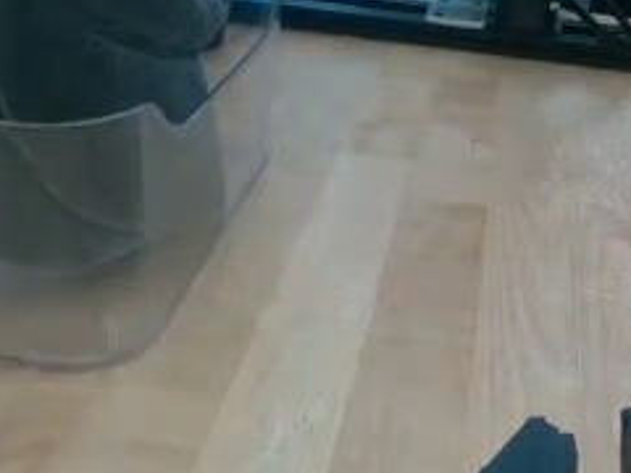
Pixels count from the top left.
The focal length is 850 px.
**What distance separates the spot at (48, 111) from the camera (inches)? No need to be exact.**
14 inches

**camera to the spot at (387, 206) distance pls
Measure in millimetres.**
478 millimetres

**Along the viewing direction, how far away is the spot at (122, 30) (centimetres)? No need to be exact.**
37 centimetres

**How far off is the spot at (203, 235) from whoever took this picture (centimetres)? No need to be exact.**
45 centimetres

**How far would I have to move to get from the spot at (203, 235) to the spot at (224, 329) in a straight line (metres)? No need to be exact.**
0.08 metres

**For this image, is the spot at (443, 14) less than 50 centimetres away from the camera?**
Nope

